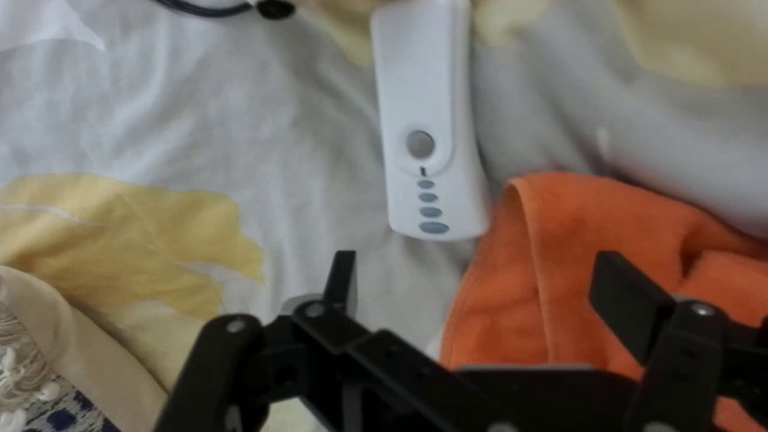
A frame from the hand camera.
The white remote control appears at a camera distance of 25 centimeters.
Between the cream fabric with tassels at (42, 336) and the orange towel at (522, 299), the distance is 31 centimeters.
